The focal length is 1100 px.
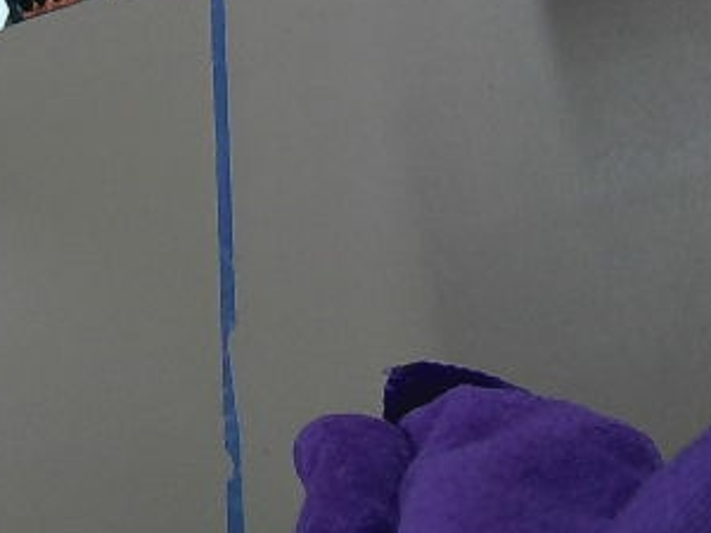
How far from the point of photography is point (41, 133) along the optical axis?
2.447 ft

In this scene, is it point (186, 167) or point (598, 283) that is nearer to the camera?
point (598, 283)

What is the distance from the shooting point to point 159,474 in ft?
2.060

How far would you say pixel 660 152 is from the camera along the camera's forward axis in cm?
58.0

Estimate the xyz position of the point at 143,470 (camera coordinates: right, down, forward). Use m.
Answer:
(-0.122, 0.117, 0.633)

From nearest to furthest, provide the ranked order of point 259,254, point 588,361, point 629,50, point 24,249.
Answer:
point 588,361 → point 629,50 → point 259,254 → point 24,249

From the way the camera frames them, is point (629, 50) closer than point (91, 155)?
Yes

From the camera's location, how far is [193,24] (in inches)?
28.66

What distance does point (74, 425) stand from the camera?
0.659 m

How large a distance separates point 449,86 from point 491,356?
16.5 centimetres

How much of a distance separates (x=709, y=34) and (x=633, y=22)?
0.136 ft

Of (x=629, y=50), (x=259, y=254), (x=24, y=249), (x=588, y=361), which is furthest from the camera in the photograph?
(x=24, y=249)

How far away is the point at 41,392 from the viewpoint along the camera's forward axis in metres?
0.676

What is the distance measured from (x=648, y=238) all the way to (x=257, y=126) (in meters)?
0.251

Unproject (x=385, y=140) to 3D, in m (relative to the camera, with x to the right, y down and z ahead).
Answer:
(0.017, -0.074, 0.644)

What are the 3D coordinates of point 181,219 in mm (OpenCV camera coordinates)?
(-109, -30, 680)

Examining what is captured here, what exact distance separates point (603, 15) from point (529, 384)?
0.703ft

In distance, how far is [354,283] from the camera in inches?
24.50

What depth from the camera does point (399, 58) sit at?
2.161 ft

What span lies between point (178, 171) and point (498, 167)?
0.209 meters

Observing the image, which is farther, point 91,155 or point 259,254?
point 91,155

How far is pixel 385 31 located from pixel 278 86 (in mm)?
75

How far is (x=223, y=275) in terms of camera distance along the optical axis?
655mm
